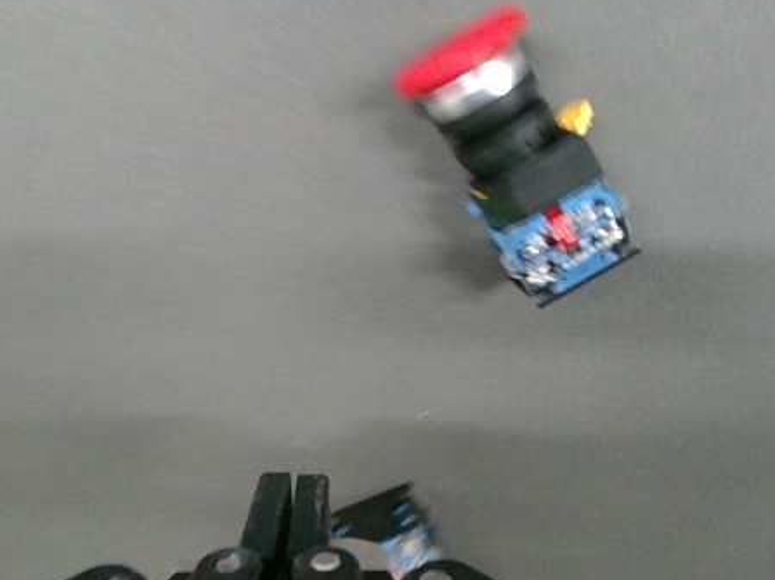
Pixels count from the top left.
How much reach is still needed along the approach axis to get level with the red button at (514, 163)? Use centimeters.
2.3 centimeters
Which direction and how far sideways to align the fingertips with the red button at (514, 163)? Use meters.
0.058 meters right
